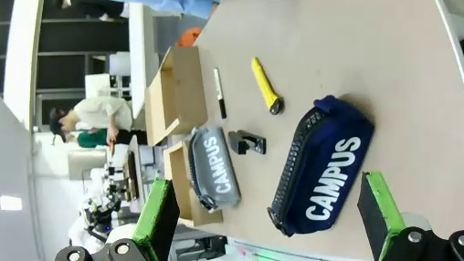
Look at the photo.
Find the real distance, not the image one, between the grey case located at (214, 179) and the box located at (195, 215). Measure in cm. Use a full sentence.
Measured point to point, the grey case located at (214, 179) and the box located at (195, 215) are 15.0 centimetres apart.
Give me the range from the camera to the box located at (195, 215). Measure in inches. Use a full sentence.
The camera sees the box located at (195, 215) at a depth of 33.9 inches.
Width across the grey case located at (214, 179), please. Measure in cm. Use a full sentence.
The width across the grey case located at (214, 179) works out to 10.1 centimetres.
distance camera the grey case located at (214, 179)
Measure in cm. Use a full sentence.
The camera sees the grey case located at (214, 179) at a depth of 79.4 centimetres.
